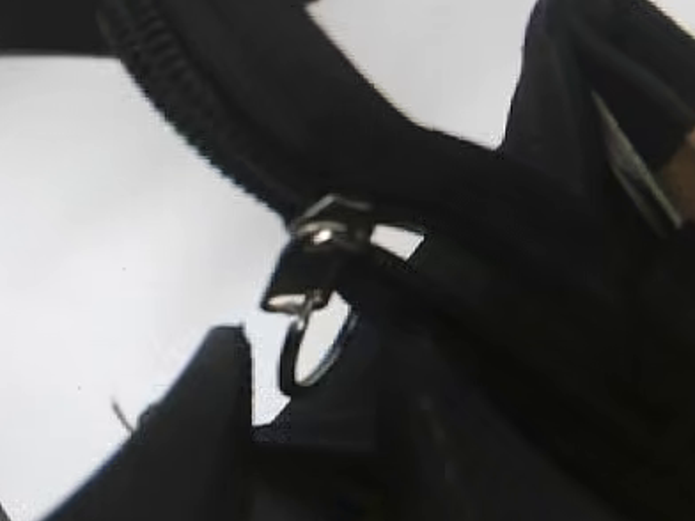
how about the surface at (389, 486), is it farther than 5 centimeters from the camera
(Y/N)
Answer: Y
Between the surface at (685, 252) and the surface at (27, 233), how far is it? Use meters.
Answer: 0.263 meters
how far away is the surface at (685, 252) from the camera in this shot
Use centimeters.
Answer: 12.1 centimeters
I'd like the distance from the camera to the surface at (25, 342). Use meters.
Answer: 0.319 meters
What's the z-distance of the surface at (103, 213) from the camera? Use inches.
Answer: 12.6 inches
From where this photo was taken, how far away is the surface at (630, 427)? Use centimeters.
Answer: 11.8 centimeters
